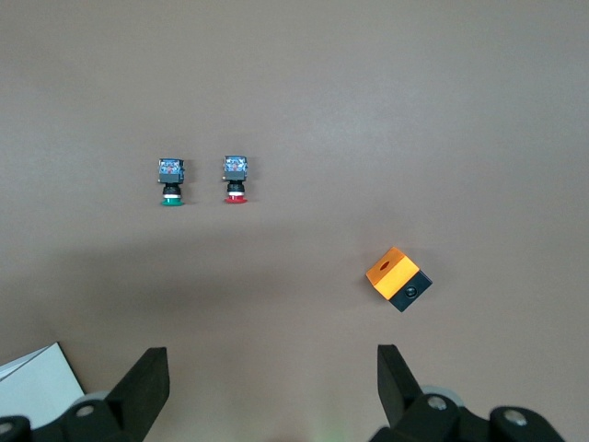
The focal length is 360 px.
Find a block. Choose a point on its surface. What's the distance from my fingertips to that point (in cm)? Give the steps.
Where the fingertips would meet: at (273, 352), depth ≈ 16.4 cm
Block: at (398, 278), depth ≈ 56.9 cm
Ahead = object depth - fingertip depth = 56.9 - 16.4 = 40.5 cm
Right of the fingertips ≈ 17.3 cm
Down from the fingertips ≈ 3.0 cm
Total distance = √(ahead² + right² + down²) = √(40.5² + 17.3² + 3.0²) = 44.1 cm
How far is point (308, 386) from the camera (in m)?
0.681
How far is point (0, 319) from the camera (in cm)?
66.1
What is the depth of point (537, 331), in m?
0.661
